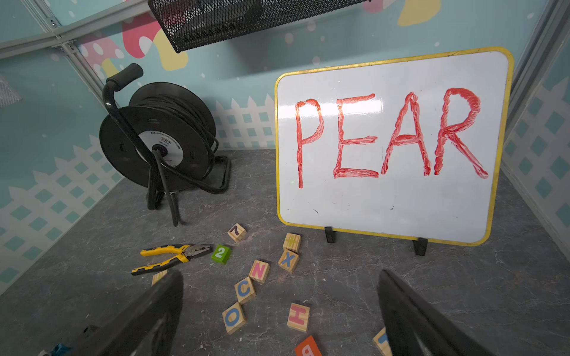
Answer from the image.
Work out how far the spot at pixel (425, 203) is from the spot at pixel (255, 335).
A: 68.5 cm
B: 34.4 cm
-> B
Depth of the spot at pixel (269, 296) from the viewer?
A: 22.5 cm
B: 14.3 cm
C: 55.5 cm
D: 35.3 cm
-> D
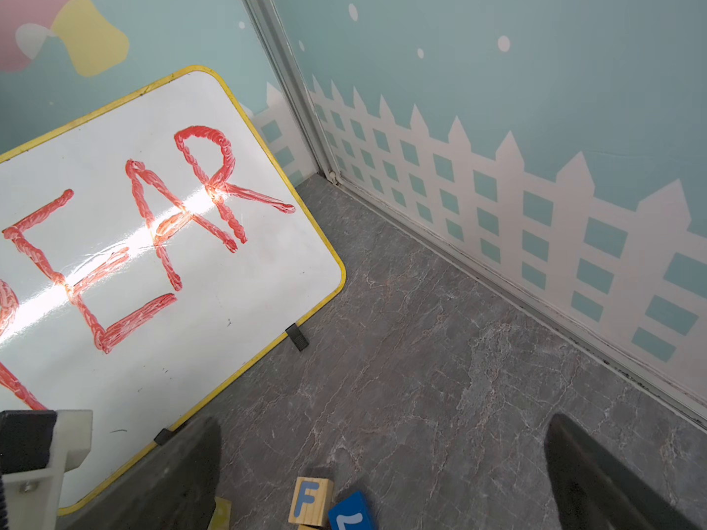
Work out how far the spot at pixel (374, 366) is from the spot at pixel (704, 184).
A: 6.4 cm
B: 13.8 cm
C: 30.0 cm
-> C
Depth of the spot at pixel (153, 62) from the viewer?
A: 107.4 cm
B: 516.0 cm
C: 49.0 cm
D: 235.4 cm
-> C
